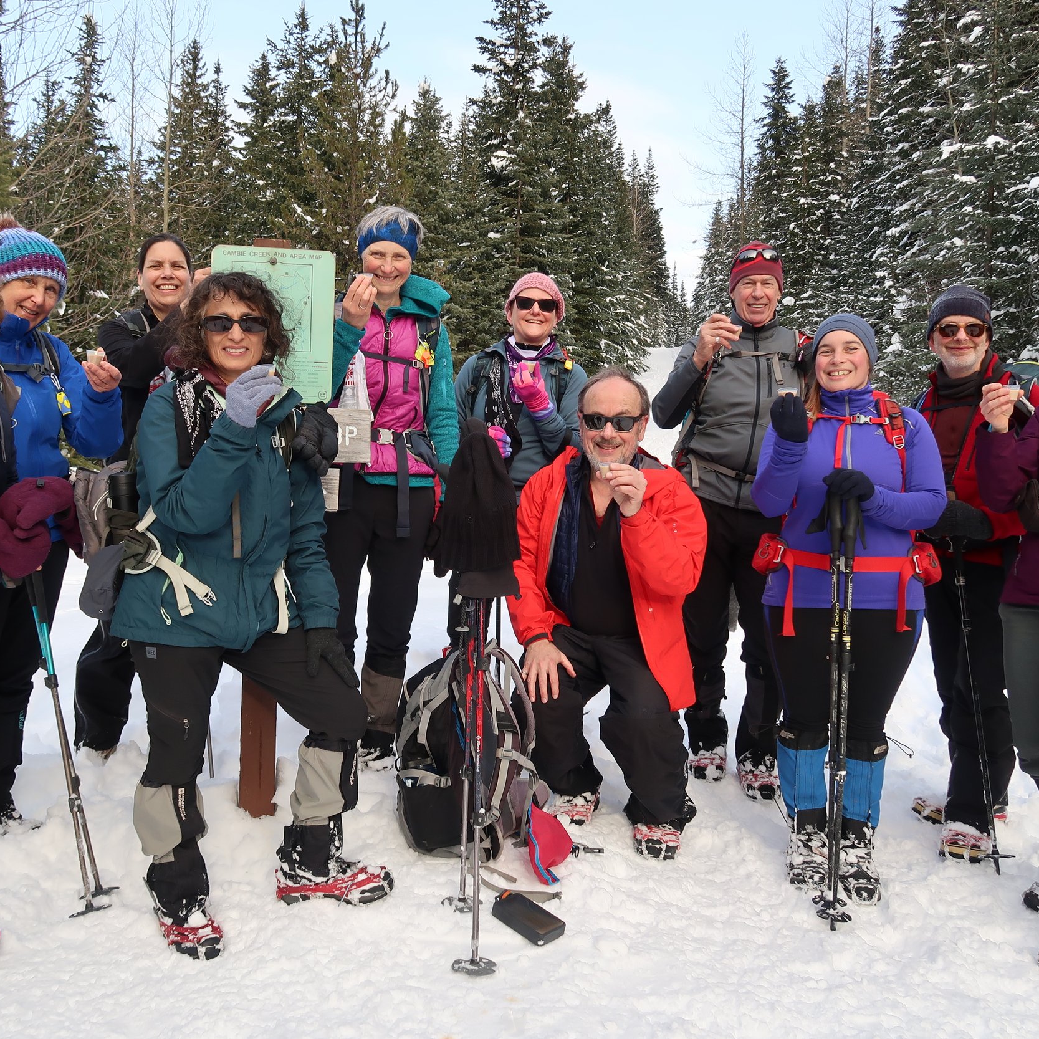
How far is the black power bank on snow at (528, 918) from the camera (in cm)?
337.5
